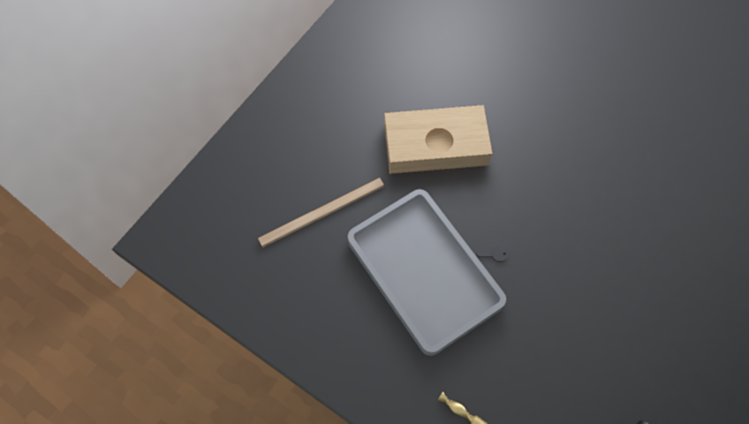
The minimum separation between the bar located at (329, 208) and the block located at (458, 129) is 18mm.
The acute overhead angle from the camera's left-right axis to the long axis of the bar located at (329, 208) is 29 deg.
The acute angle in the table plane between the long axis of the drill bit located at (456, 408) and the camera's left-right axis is 36 deg.
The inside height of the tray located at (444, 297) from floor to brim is 13mm.
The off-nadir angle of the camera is 23 deg.
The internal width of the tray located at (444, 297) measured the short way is 114mm.
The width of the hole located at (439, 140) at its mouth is 40mm.
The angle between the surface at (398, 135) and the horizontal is 0 deg.
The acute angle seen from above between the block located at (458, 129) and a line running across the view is 5 deg.
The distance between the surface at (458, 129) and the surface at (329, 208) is 214mm.
